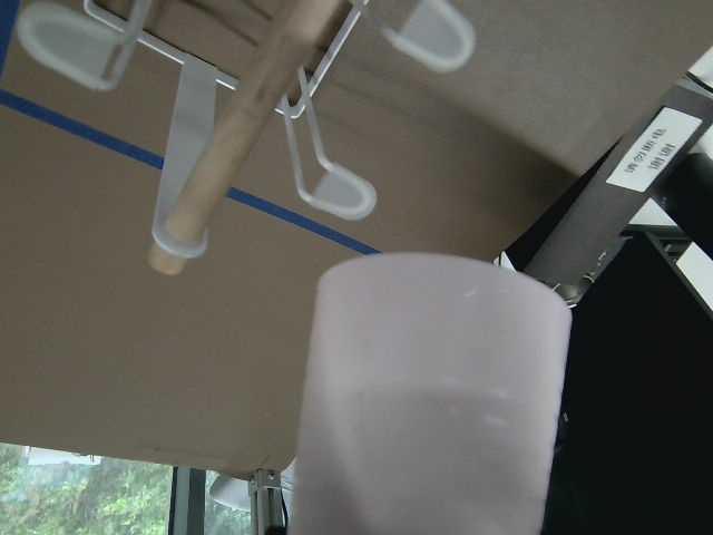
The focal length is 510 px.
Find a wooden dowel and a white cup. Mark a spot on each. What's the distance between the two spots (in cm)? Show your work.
Wooden dowel: at (301, 22), depth ≈ 14.3 cm
White cup: at (439, 350), depth ≈ 10.9 cm
Gap in the image plane ≈ 9.1 cm
Depth gap = 14.3 − 10.9 = 3.4 cm
Straight-line distance = √(gap in the image plane² + depth gap²) = √(9.1² + 3.4²) = 9.7 cm
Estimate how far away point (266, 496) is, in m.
0.651
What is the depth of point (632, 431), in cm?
41.9
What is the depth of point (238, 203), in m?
0.388
